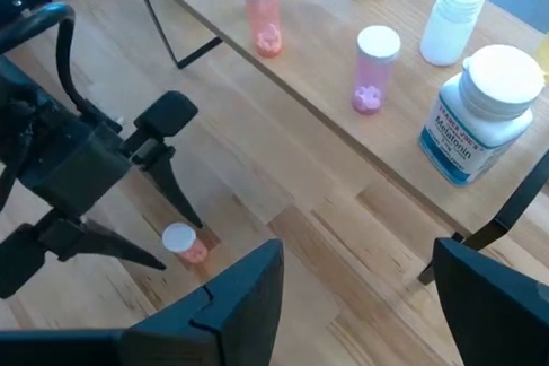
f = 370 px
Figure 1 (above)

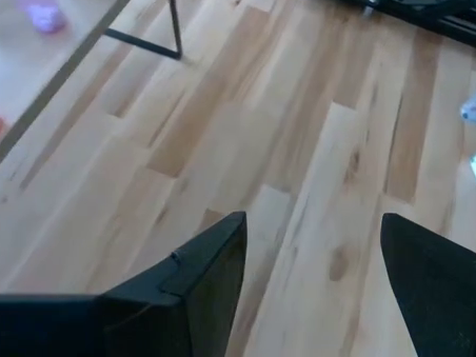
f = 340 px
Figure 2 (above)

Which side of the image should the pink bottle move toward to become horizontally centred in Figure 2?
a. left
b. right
b
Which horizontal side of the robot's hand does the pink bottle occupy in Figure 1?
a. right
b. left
a
